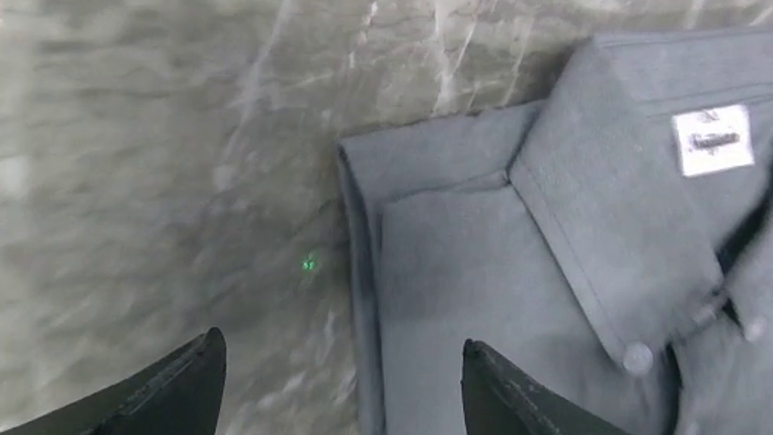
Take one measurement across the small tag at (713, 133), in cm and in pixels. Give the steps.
Actual span: about 2.5 cm
Endpoints: (709, 110), (720, 170)
Span in the image = sqrt((720 - 709)^2 + (170 - 110)^2) = 61 px
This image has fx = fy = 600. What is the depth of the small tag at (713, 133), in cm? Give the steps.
Depth = focal length * actual span / span in the image = 600 * 2.5 / 61 = 24.6 cm
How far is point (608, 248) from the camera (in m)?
0.218
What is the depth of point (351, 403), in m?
0.221
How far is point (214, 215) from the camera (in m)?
0.176
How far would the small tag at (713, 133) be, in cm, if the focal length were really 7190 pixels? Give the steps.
Depth = focal length * actual span / span in the image = 7190 * 2.5 / 61 = 294.7 cm
